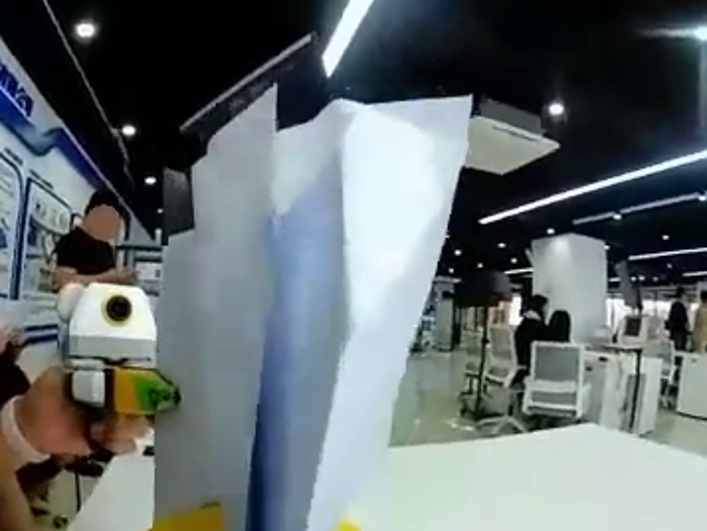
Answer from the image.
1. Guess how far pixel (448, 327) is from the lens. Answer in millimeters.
5398 mm.
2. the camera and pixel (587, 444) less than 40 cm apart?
No.
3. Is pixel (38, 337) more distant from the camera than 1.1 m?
Yes.
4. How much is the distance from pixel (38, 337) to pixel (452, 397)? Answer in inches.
182.3 in.
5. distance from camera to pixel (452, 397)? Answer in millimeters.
5056 mm.
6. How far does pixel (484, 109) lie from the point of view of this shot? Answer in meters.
3.004 m.
